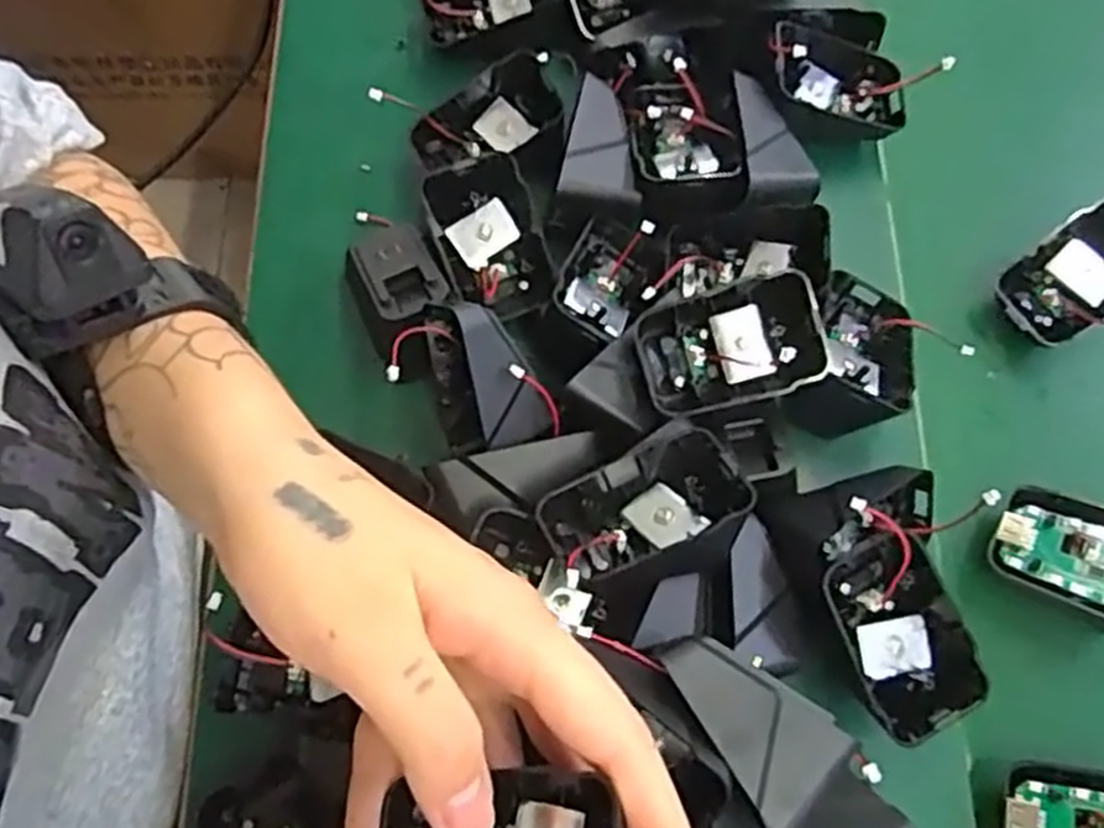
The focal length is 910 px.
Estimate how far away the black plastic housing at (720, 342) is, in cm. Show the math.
Edges: (637, 360), (820, 321)
True span ≈ 7.3 cm
Span in the image = √((820 - 637)² + (360 - 321)²) = 187 px
Depth = focal length · true span / span in the image = 910 · 7.3 / 187 = 35.5 cm
